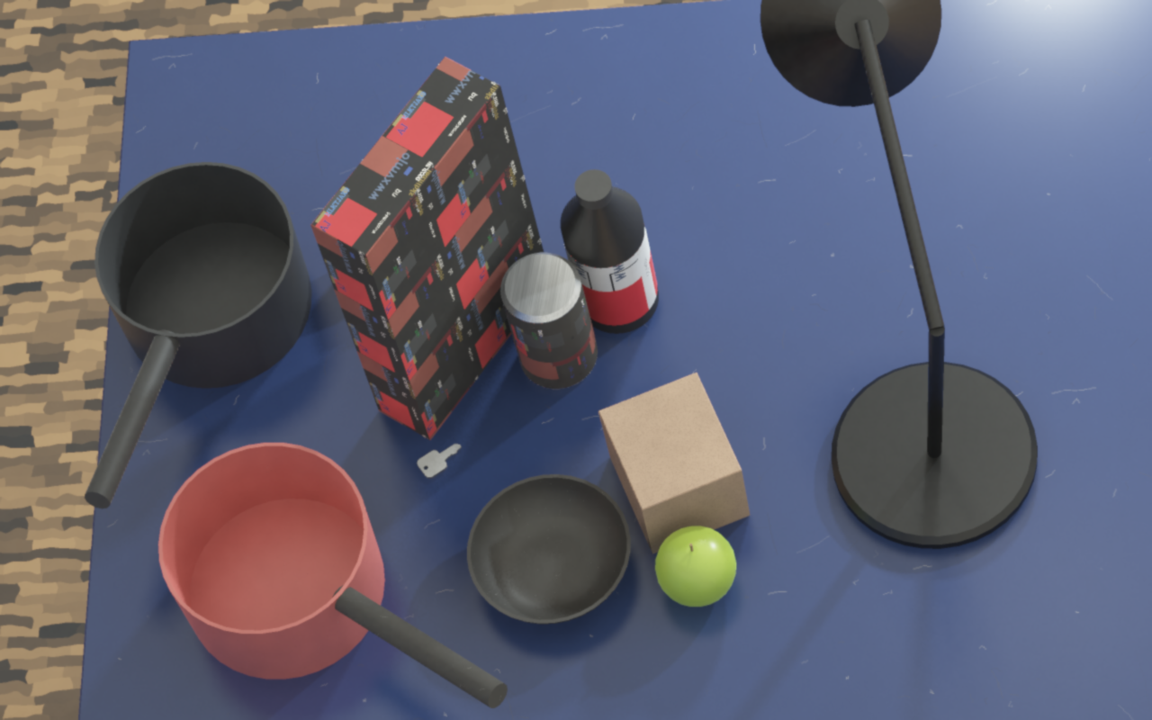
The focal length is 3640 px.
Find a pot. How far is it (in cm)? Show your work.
Location: (288, 569)
Endpoints: (237, 670), (382, 562)
Size in the image = sqrt((382 - 237)**2 + (670 - 562)**2) = 181 px
Actual size ~ 14.6 cm
Depth = focal length * actual size / size in the image = 3640 * 14.6 / 181 = 293.6 cm
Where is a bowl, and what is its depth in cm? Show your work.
Location: (548, 549)
Endpoints: (492, 605), (605, 492)
Size in the image = sqrt((605 - 492)**2 + (605 - 492)**2) = 160 px
Actual size ~ 13.0 cm
Depth = focal length * actual size / size in the image = 3640 * 13.0 / 160 = 295.8 cm
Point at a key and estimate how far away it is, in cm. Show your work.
Location: (436, 461)
Endpoints: (422, 471), (460, 446)
Size in the image = sqrt((460 - 422)**2 + (471 - 446)**2) = 45 px
Actual size ~ 3.8 cm
Depth = focal length * actual size / size in the image = 3640 * 3.8 / 45 = 307.4 cm
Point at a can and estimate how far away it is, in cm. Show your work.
Location: (549, 320)
Endpoints: (511, 330), (588, 311)
Size in the image = sqrt((588 - 511)**2 + (330 - 311)**2) = 79 px
Actual size ~ 6.5 cm
Depth = focal length * actual size / size in the image = 3640 * 6.5 / 79 = 299.5 cm
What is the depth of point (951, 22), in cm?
318.1
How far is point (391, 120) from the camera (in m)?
3.205
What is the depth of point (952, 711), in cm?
287.1
